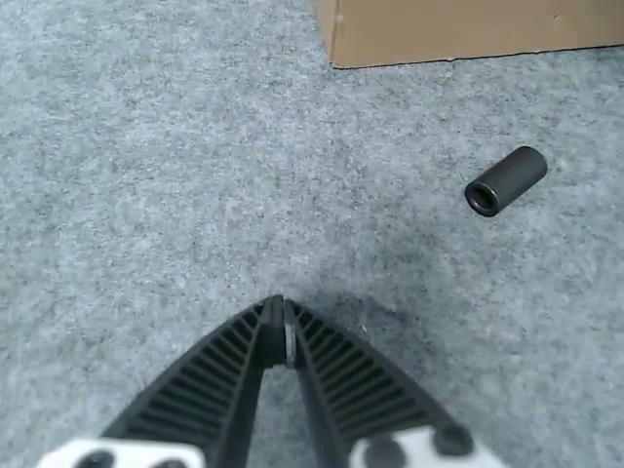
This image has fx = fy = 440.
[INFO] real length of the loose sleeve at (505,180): 4 cm
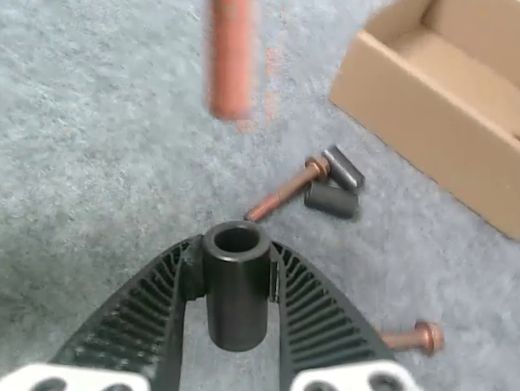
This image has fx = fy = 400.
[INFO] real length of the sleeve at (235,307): 4 cm
